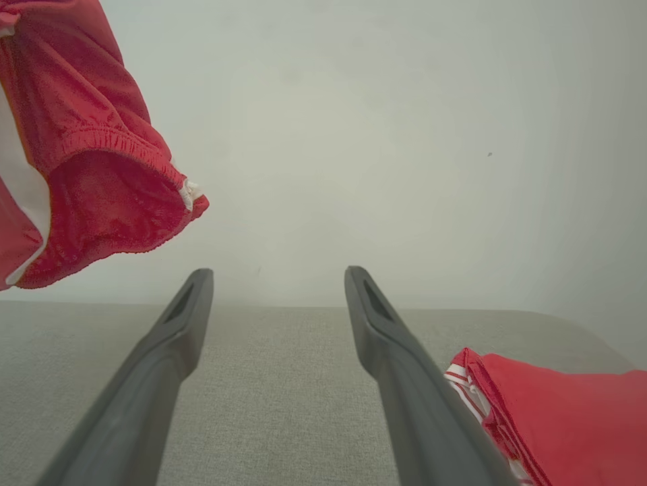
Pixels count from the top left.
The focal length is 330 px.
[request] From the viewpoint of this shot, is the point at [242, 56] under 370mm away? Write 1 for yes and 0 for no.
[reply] 0
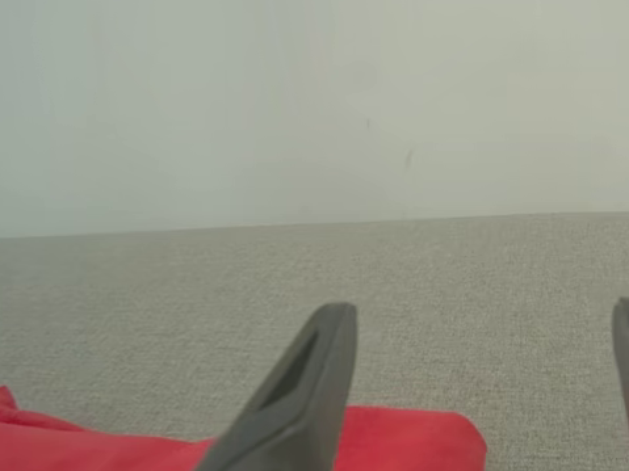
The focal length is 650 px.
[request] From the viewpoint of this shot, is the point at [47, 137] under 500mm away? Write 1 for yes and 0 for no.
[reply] 0
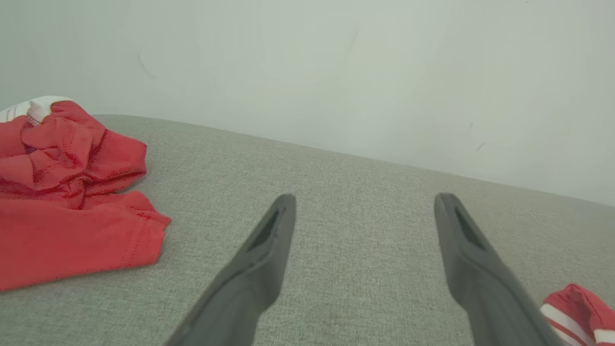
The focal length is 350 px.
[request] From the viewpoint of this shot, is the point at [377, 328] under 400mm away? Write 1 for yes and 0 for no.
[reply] 1
